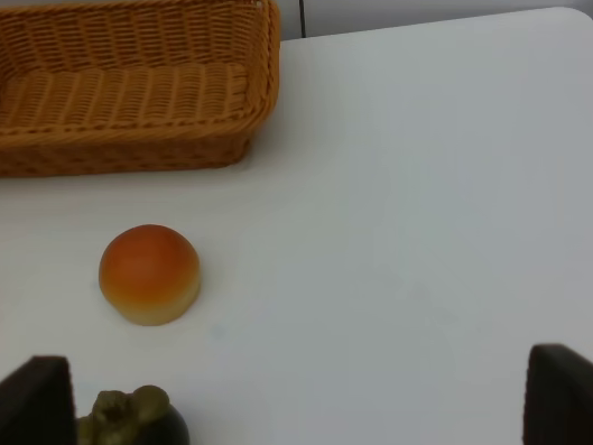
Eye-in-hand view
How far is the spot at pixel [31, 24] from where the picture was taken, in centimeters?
It's about 64.9 centimeters away.
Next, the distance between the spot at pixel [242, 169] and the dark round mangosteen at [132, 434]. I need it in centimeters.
Just about 26.2 centimeters.
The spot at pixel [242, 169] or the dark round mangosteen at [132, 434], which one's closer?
The dark round mangosteen at [132, 434].
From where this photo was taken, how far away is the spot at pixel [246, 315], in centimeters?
I'd estimate 45.5 centimeters.
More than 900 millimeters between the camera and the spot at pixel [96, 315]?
No
